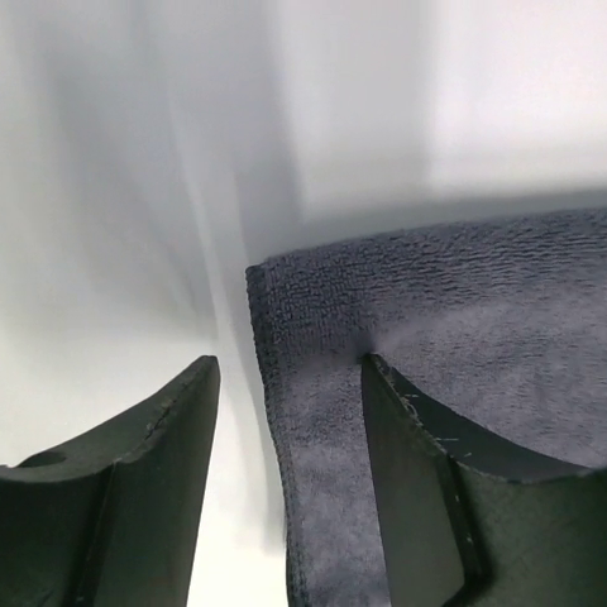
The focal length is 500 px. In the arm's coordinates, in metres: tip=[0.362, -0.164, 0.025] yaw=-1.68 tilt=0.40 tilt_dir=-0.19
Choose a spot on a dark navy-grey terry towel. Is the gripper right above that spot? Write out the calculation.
Dark navy-grey terry towel: at (546, 325)
Spot straight below the gripper: (287, 356)
Error right in the picture ≈ 0.083 m
Error up in the picture ≈ 0.005 m
Picture right, in the arm's axes = (cos(yaw), sin(yaw)) = (cos(-1.68), sin(-1.68)) = (-0.109, -0.994)
Picture up, in the arm's axes = (-sin(yaw), cos(yaw)) = (0.994, -0.109)
Move = error right × picture right + error up × picture up = 0.083 × (-0.109, -0.994) + 0.005 × (0.994, -0.109) = (-0.004, -0.083) m
Goal = tip + move = (0.362, -0.164) + (-0.004, -0.083) = (0.358, -0.247) m
Length of the move = √((-0.004)² + (-0.083)²) = 0.083 m
Lined up (within 0.02 m)? 0.083 ≥ 0.02, so no
